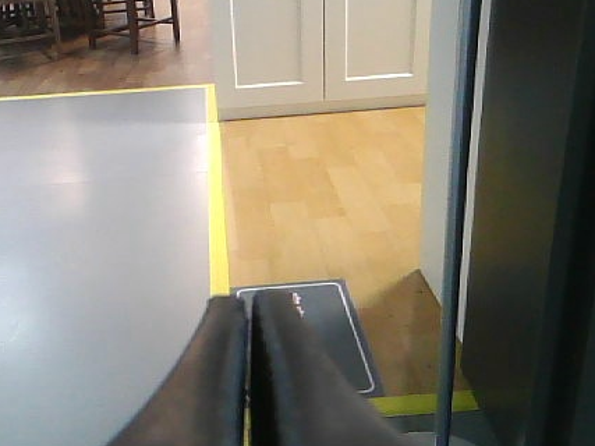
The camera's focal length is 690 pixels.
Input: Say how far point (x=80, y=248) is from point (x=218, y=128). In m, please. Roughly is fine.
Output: 1.0
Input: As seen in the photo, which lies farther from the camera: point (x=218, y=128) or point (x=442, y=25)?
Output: point (x=218, y=128)
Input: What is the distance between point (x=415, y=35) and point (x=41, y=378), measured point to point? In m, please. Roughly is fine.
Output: 2.1
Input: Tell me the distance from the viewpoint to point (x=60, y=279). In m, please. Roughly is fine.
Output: 1.9
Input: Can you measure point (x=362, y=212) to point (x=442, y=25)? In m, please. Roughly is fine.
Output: 0.8
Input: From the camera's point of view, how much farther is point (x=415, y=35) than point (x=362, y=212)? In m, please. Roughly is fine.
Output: 0.7
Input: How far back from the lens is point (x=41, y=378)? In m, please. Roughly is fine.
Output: 1.5
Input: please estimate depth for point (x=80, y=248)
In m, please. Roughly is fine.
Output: 2.0
